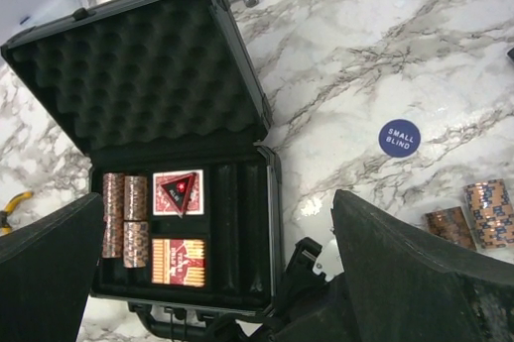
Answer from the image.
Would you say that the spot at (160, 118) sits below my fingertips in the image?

No.

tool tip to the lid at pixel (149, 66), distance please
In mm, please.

374 mm.

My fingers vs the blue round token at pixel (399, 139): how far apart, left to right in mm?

213 mm right.

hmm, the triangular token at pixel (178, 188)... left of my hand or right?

Looks like left.

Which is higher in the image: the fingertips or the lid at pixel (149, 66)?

The lid at pixel (149, 66) is higher in the image.

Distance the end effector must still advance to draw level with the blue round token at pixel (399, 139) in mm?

The blue round token at pixel (399, 139) is 239 mm ahead.

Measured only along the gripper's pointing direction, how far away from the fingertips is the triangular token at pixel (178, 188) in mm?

I'd say 252 mm.

